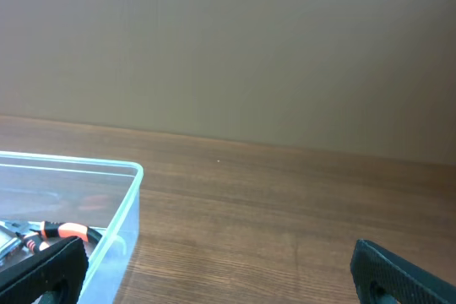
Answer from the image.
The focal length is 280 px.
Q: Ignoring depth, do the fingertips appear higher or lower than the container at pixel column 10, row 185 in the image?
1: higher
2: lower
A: 2
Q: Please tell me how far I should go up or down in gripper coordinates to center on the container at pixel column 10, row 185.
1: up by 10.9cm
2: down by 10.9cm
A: 2
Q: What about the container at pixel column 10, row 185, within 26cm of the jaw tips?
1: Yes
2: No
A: 2
